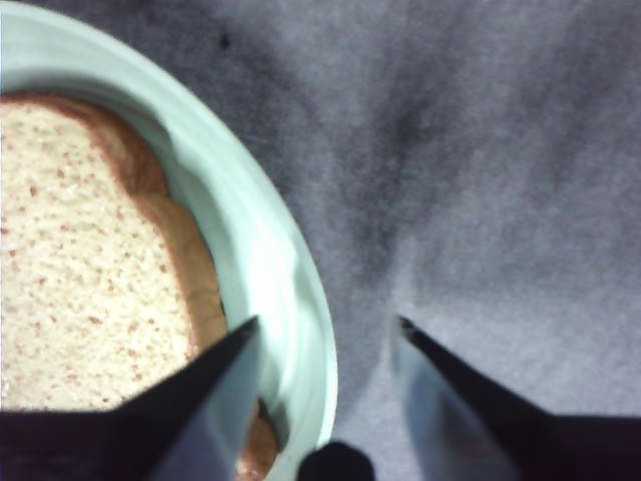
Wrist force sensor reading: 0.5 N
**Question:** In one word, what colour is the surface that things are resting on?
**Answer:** Grey

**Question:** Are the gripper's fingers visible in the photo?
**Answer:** Yes, they are

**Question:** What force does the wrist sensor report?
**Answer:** 0.5 N

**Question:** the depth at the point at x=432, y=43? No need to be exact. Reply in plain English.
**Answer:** Relative to the camera, the point at x=432, y=43 sits at a depth of 119 millimetres.

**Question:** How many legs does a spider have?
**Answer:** Eight legs

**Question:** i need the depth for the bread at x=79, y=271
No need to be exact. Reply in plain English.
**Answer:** From where the picture was taken, the bread at x=79, y=271 is about 147 millimetres away.

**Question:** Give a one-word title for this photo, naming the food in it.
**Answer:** Bread

